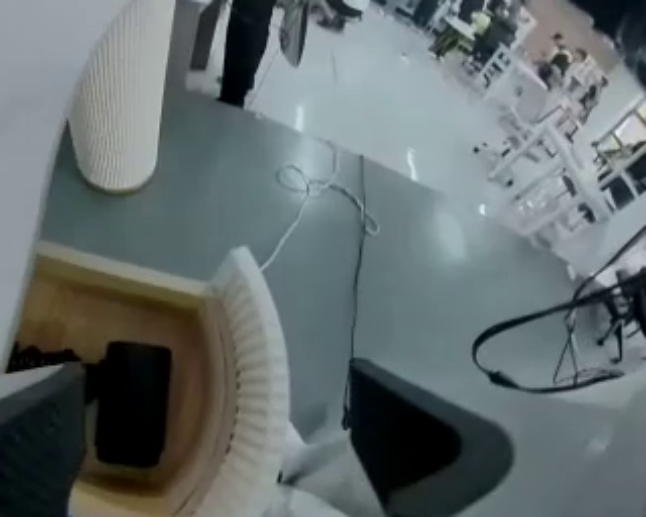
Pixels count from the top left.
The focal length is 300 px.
Which is farther out, point column 118, row 245 or point column 198, row 249? Return JSON.
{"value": "point column 198, row 249"}
Say the depth of point column 489, row 178. Measure in cm. Round it. Return JSON.
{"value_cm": 294}
How far does the camera sit from point column 471, row 277 in cm? Round it. Return JSON.
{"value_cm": 157}
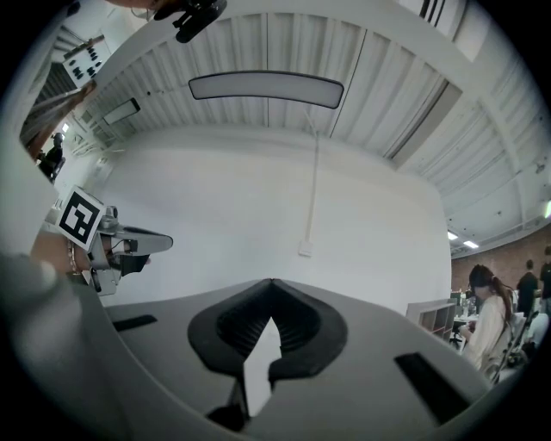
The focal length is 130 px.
Which is farther out, point column 165, row 226 or point column 287, row 148? Return JSON.
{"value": "point column 287, row 148"}
Say the depth of point column 251, row 117. Measure in cm. Round it. Return JSON.
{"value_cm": 127}
How far does the camera sit from point column 352, row 165 in cm? Round it. Return JSON.
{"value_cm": 114}
